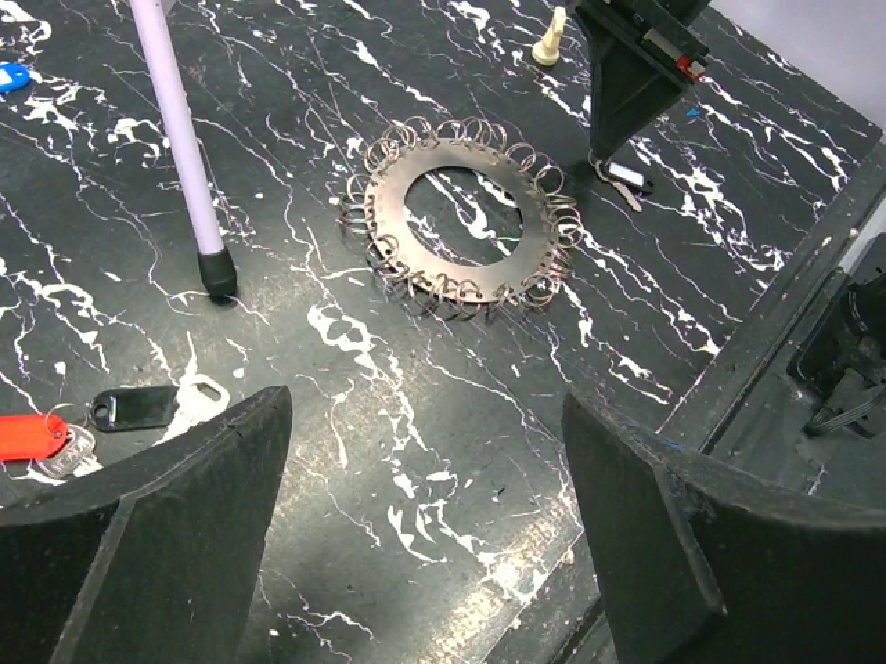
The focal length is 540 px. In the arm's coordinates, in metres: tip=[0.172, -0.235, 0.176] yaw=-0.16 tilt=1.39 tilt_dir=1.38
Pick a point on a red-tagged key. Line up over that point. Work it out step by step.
Red-tagged key: at (29, 436)
Spot straight below the gripper: (363, 514)
Offset right in the image ~ -0.165 m
Offset up in the image ~ 0.026 m
Image right, in the arm's axes = (cos(yaw), sin(yaw)) = (cos(-0.16), sin(-0.16)) = (0.987, -0.159)
Image up, in the arm's axes = (-sin(yaw), cos(yaw)) = (0.159, 0.987)
Move = offset right * image right + offset up * image up = -0.165 * (0.987, -0.159) + 0.026 * (0.159, 0.987) = (-0.159, 0.052) m
New position = tip + move = (0.172, -0.235) + (-0.159, 0.052) = (0.013, -0.183) m
Distance to move = sqrt((-0.159)**2 + 0.052**2) = 0.167 m
Already lined up (within 0.02 m)? 0.167 >= 0.02, so no
